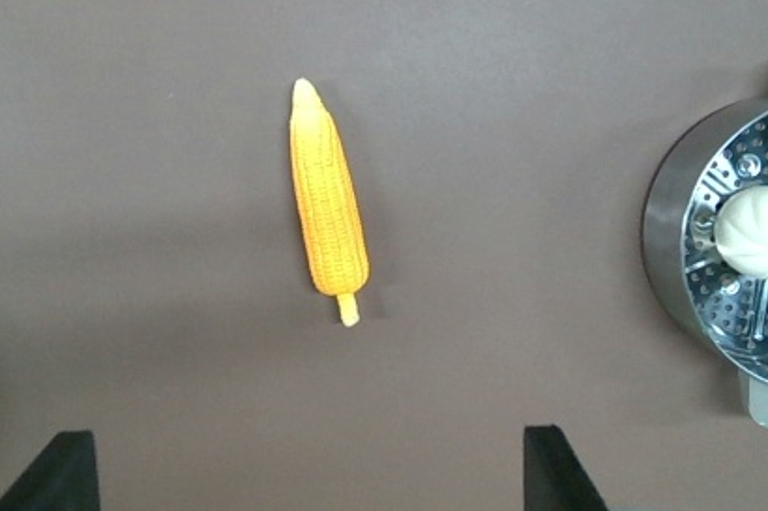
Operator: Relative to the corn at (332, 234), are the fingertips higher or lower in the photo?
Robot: lower
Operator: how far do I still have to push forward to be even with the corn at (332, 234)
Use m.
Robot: 0.417 meters
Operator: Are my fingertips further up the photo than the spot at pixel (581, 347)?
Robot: no
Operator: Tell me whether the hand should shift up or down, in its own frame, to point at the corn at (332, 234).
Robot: down
